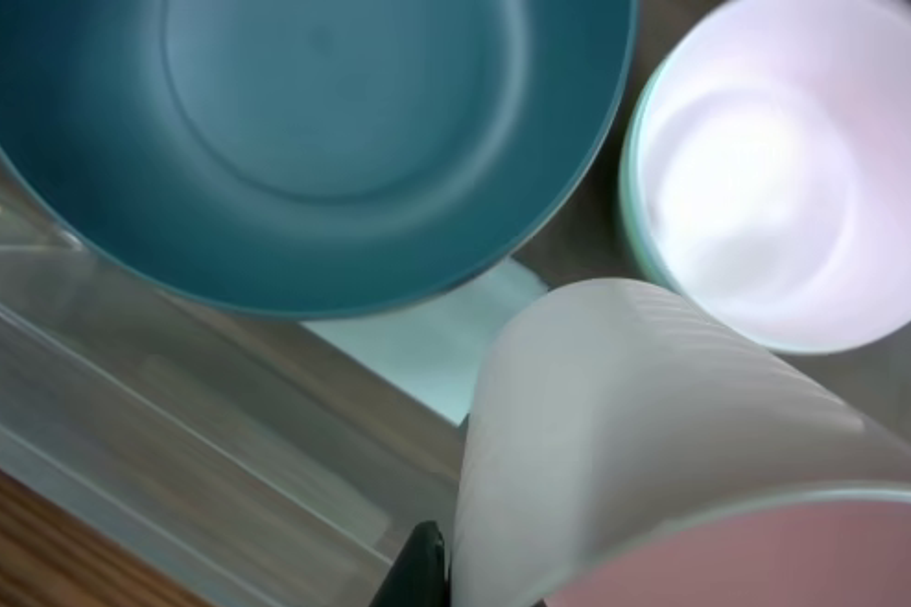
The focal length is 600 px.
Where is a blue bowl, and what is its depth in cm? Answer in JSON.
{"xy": [308, 154], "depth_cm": 22.5}
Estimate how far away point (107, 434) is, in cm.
24.4
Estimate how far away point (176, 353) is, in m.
0.245
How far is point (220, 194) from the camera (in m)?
0.217
